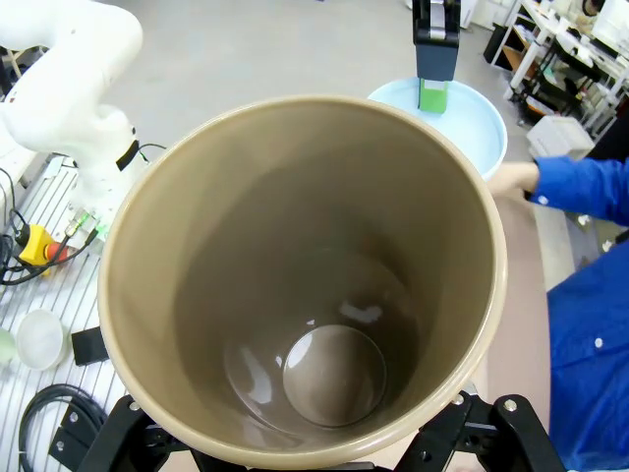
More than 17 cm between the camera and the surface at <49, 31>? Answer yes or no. yes
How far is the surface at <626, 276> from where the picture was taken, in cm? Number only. 39.8
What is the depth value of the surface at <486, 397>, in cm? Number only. 42.5
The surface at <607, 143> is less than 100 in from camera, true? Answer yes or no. yes
